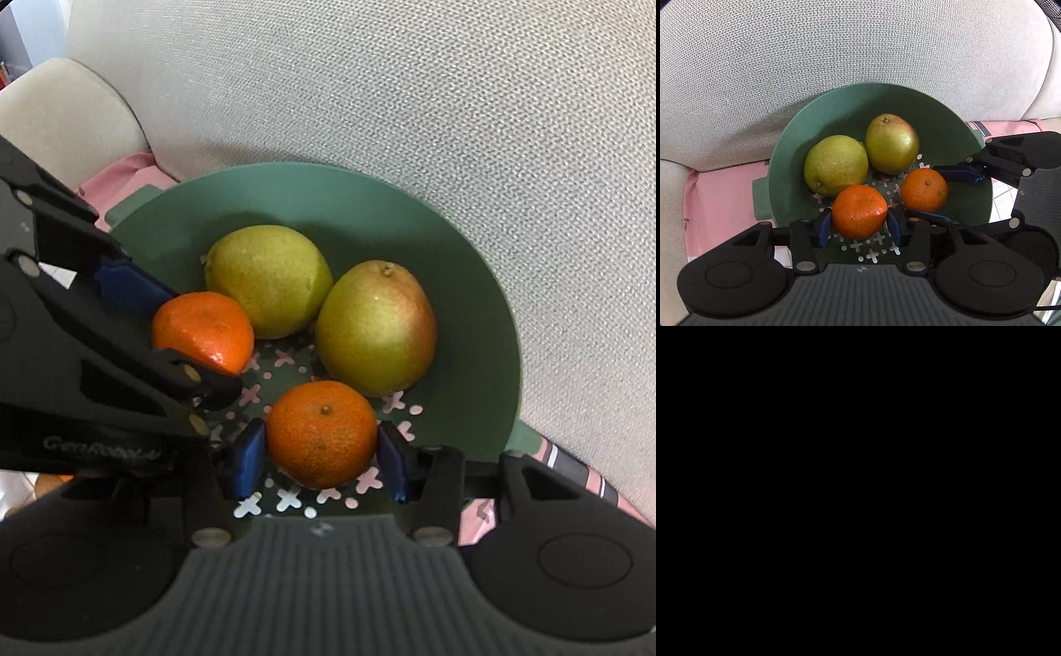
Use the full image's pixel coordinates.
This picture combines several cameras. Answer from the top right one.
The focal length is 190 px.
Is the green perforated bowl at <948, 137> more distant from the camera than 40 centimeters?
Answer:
No
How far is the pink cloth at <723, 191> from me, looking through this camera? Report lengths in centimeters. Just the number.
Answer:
20.3
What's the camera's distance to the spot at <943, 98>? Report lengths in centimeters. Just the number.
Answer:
22.5
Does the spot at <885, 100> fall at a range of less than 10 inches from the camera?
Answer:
Yes
